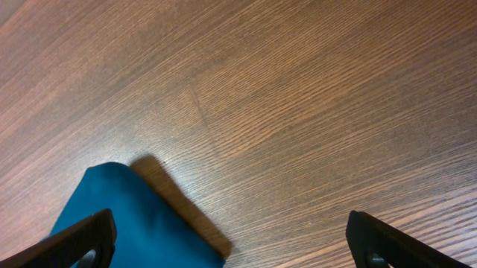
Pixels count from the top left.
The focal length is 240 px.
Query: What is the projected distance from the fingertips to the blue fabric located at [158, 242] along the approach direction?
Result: Roughly 10.9 centimeters ahead of the tips.
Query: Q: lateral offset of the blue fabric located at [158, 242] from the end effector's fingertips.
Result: About 8.2 centimeters to the left, I think.
